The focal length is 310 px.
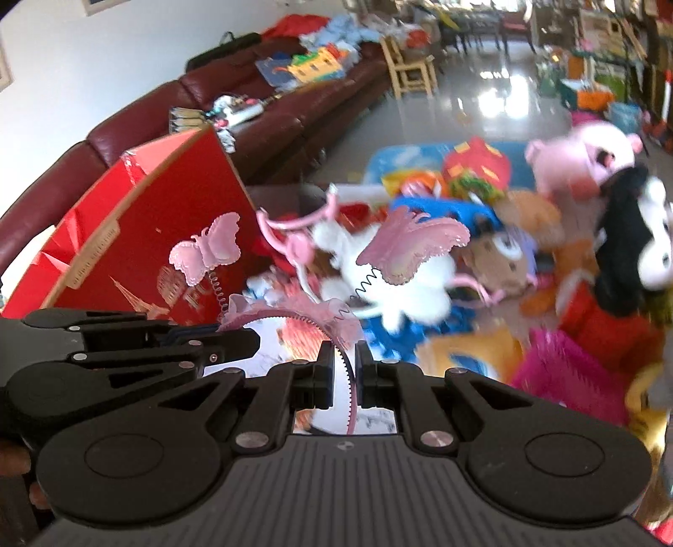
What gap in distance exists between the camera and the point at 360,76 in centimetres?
191.3

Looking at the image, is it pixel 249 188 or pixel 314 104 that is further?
pixel 314 104

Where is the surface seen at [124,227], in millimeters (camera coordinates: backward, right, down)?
(-291, -251, -53)

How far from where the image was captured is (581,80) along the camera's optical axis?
153.7 centimetres

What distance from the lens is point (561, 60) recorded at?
67.26 inches

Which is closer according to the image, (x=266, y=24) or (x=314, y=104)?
(x=314, y=104)

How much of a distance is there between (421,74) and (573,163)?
2.55 meters

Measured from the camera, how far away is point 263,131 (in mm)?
1339

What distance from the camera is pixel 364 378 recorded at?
0.10 meters

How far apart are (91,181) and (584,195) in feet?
5.90

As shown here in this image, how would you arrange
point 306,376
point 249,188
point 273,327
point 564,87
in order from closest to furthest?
point 306,376 < point 273,327 < point 249,188 < point 564,87

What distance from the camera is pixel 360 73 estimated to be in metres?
1.92

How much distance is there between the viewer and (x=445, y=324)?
0.31 m

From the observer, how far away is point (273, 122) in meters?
1.41

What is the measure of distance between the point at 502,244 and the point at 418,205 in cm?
10.2

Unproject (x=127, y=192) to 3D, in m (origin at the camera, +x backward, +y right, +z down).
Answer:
(-0.486, -0.421, -0.158)

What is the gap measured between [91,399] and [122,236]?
0.29m

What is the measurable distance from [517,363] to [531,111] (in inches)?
90.80

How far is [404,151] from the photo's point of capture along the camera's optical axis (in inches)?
24.76

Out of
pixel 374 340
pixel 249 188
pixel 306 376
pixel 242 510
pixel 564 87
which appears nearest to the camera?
pixel 242 510

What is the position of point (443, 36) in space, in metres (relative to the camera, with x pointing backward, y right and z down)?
(-3.191, 1.320, -3.188)

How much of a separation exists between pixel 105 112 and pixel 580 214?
82.77 inches
